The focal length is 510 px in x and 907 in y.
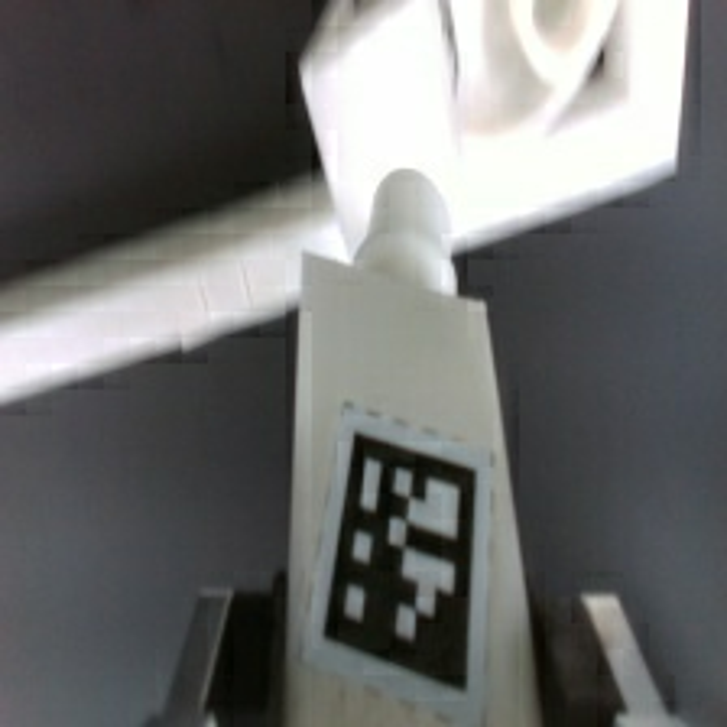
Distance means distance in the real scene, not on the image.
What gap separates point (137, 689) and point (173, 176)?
21.7cm

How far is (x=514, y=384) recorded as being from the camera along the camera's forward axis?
280 millimetres

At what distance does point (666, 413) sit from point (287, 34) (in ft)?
0.762

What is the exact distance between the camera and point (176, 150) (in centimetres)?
23.9

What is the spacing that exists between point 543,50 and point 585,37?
0.051 ft

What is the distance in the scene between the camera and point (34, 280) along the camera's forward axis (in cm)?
25.4

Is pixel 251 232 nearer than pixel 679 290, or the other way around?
pixel 251 232

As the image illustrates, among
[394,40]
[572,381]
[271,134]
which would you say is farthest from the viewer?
[572,381]

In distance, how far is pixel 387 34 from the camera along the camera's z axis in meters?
0.137

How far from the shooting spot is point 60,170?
9.50 inches

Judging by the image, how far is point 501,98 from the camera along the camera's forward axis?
0.723 feet

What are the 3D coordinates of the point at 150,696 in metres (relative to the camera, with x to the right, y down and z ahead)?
(-0.149, 0.131, 0.353)

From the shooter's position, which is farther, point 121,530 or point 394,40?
point 121,530

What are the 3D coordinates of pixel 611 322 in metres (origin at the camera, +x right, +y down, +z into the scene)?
(0.127, -0.010, 0.269)

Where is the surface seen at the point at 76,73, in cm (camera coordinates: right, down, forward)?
(-13.0, -7.1, 22.9)

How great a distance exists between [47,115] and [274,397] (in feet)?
0.423

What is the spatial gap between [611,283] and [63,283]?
0.881 feet

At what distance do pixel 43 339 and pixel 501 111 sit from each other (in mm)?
211

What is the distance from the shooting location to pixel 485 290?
0.262m

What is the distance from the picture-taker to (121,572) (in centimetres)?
31.7

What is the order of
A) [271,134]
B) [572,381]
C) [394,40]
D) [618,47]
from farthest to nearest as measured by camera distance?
[572,381]
[271,134]
[618,47]
[394,40]

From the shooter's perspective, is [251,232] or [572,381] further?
[572,381]

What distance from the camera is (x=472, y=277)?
0.853ft
